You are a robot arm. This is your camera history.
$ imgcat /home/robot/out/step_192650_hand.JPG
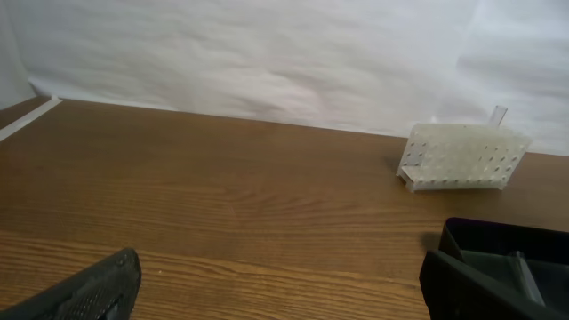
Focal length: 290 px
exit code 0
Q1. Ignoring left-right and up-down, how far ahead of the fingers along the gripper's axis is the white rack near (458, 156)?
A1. ~33.9 cm

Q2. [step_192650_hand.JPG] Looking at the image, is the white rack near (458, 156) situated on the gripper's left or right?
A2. right

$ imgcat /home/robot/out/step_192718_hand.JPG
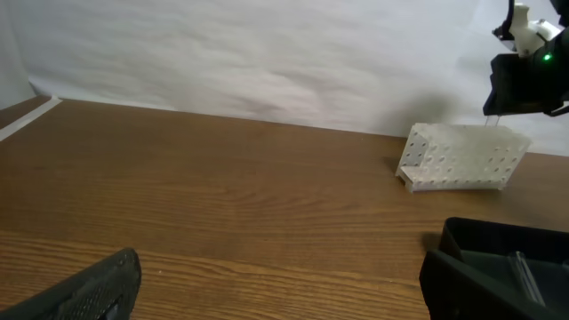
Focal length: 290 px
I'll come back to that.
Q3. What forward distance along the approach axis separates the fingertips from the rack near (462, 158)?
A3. ~34.0 cm

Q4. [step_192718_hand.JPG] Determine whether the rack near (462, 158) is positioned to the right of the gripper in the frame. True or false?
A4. true

